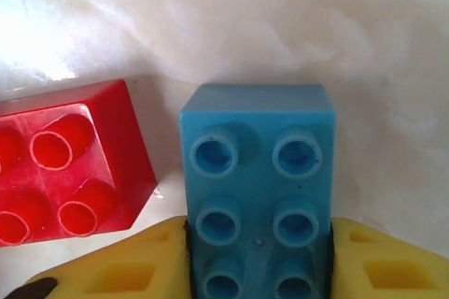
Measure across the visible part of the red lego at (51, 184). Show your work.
True span ~ 3.1 cm
Endpoints: (37, 107), (62, 239)
Span in the image = sqrt((62 - 37)**2 + (239 - 107)**2) = 134 px
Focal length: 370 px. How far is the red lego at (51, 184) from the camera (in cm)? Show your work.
Distance = focal length * true span / span in the image = 370 * 3.1 / 134 = 8.6 cm
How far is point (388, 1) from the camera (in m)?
0.084
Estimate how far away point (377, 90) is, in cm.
9.0
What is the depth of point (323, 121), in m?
0.073
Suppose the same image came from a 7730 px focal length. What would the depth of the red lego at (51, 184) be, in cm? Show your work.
Distance = focal length * true span / span in the image = 7730 * 3.1 / 134 = 178.8 cm
